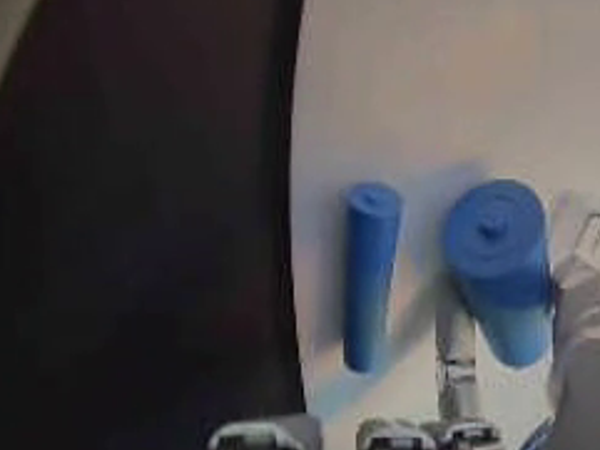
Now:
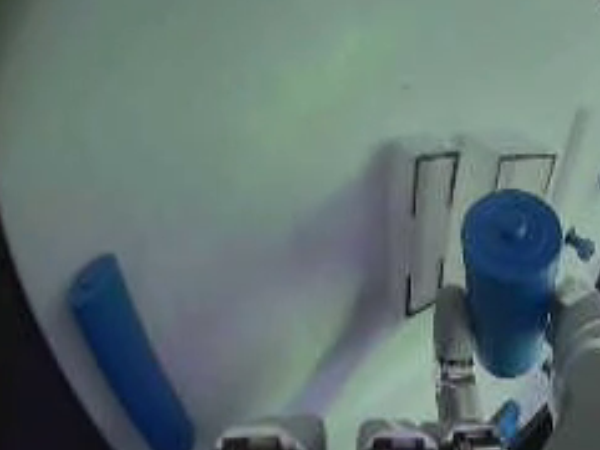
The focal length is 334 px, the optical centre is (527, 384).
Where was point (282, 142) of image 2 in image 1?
[513, 162]
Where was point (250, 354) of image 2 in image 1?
[428, 307]
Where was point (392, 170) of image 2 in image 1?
[563, 208]
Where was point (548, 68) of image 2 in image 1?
out of view
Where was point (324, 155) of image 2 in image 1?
[532, 182]
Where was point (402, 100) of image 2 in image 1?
[584, 161]
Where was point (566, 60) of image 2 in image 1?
out of view
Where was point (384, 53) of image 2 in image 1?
[586, 126]
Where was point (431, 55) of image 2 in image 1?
out of view
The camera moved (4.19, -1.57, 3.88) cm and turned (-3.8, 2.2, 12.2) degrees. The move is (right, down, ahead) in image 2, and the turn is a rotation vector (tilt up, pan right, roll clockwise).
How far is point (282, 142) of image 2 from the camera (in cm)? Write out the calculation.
In image 1: (513, 162)
Lens distortion: too large to triangulate
Depth by eye ≈ 6.6 cm
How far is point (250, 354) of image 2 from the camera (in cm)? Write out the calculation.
In image 1: (428, 307)
Lens distortion: too large to triangulate
Depth by eye ≈ 8.8 cm
